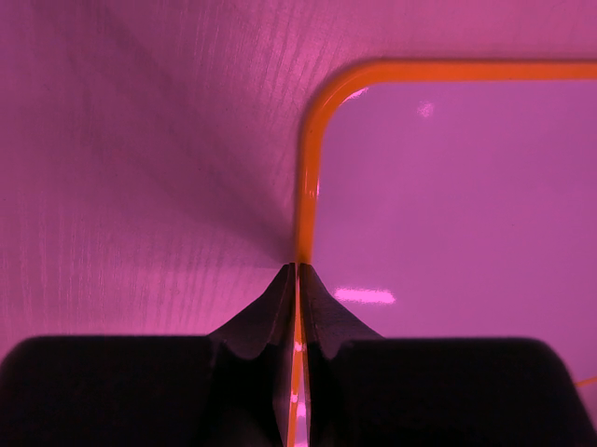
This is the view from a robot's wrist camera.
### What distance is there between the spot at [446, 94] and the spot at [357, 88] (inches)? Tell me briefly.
Estimated: 1.4 inches.

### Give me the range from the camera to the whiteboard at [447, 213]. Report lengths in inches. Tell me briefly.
Somewhere near 6.4 inches.

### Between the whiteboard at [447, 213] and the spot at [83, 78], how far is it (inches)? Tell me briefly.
That's roughly 5.7 inches.

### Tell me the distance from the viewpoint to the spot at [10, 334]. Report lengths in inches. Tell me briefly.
I'd estimate 5.5 inches.

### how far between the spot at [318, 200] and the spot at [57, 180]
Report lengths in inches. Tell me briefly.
It's about 3.5 inches.

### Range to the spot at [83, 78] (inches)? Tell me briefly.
Maybe 3.9 inches.

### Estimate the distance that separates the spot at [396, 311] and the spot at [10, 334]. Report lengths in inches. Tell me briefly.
It's about 6.8 inches.

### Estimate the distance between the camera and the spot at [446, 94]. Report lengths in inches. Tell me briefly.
Its depth is about 5.2 inches.

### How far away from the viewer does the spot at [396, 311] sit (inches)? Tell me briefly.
7.8 inches from the camera.

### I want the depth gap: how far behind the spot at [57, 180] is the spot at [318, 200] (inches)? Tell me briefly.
Around 1.1 inches, I think.

